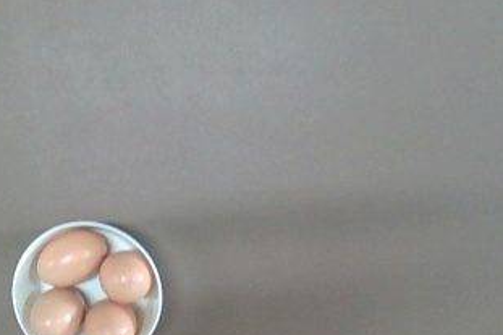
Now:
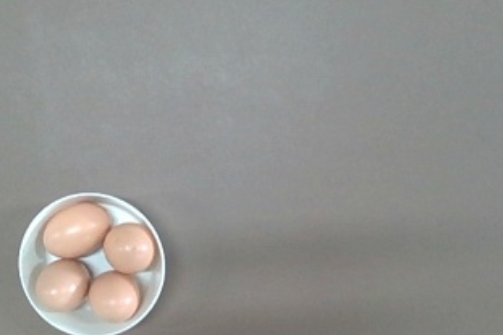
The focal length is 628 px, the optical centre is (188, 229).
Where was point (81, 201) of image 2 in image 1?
[76, 229]
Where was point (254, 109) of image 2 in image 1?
[253, 132]
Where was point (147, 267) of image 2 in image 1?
[144, 295]
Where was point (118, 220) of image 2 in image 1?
[114, 248]
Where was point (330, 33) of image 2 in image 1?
[331, 54]
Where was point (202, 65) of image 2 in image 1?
[200, 87]
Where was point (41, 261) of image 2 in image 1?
[35, 289]
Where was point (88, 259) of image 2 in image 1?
[83, 286]
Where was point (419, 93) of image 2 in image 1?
[422, 115]
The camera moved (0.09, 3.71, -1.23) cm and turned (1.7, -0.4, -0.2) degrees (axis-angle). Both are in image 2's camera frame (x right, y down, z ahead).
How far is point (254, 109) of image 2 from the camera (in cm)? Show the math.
In image 1: (253, 132)
Lens distortion: small
With the camera's turn undone = (253, 132) rotated by (-1.7, 0.4, 0.2) degrees = (257, 151)
Parallax in y = 151 - 109 = 42 px
Pixels from centre = 151 - 229 = -78 px
Depth = (focal length * move down - pixels from centre * move ahead) / parallax = (628 * 3.71 - (-78) * (-1.23)) / 42 = (2329.88 - 95.94) / 42 = 2233.94 / 42 = 53.2 cm
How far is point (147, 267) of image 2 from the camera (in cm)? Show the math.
In image 1: (144, 295)
Lens distortion: small
With the camera's turn undone = (144, 295) rotated by (-1.7, 0.4, 0.2) degrees = (148, 314)
Parallax in y = 314 - 267 = 47 px
Pixels from centre = 314 - 229 = 85 px
Depth = (focal length * move down - pixels from centre * move ahead) / parallax = (628 * 3.71 - 85 * (-1.23)) / 47 = (2329.88 - (-104.55)) / 47 = 2434.43 / 47 = 51.8 cm
